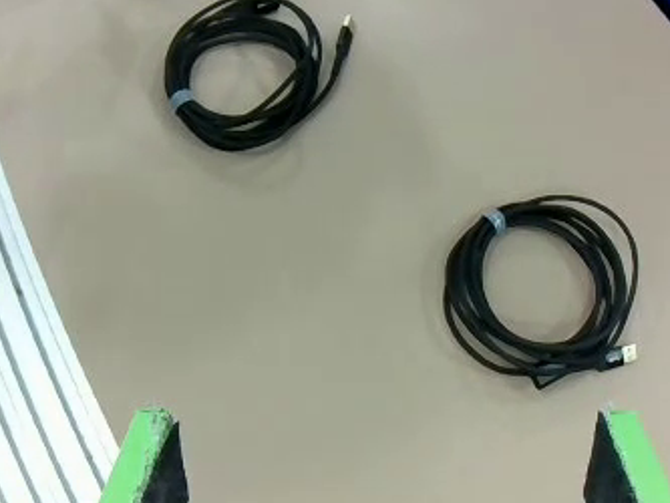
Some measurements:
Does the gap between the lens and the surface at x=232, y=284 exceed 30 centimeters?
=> yes
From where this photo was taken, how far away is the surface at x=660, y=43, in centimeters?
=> ~61.9 centimeters
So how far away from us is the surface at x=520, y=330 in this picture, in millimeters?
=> ~506 millimeters
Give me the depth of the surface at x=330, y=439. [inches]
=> ~18.5 inches
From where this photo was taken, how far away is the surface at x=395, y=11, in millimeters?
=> ~602 millimeters
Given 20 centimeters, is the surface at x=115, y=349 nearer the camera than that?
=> no
